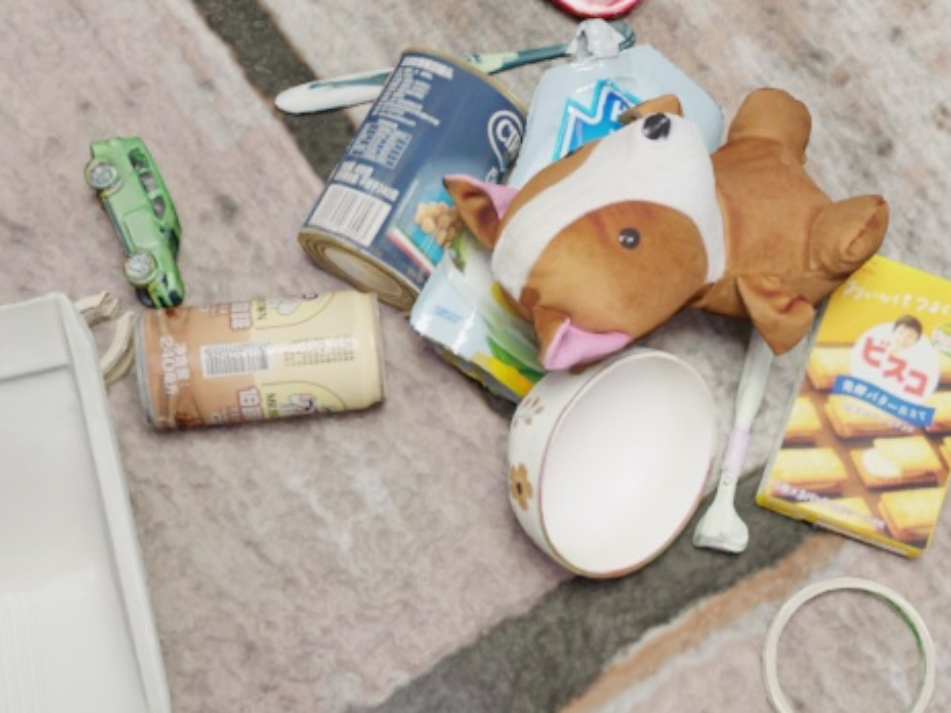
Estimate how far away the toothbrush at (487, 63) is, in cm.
97.2
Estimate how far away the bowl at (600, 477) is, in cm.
90.7
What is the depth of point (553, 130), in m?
0.916
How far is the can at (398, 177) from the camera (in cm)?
92.8
